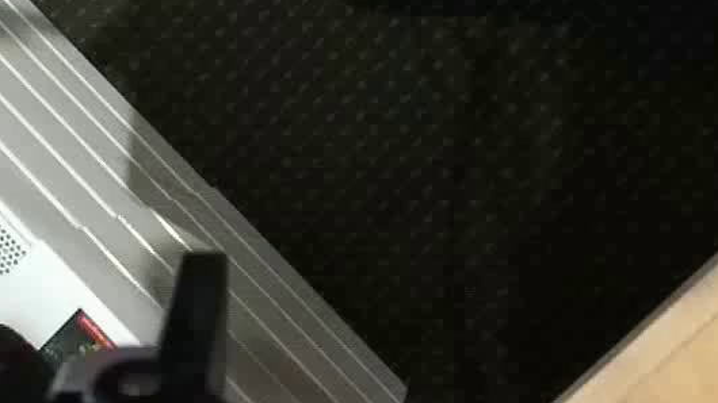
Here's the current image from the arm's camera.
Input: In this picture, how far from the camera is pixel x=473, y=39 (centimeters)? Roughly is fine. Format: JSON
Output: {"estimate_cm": 120}
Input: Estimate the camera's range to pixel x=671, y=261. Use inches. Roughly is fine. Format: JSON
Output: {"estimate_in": 47}
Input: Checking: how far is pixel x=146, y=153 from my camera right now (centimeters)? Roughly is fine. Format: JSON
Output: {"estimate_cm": 100}
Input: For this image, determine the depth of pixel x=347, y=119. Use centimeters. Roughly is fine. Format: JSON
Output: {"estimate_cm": 122}
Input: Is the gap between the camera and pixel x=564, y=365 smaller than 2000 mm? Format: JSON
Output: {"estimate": true}
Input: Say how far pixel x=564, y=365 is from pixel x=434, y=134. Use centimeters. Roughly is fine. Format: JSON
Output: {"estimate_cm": 32}
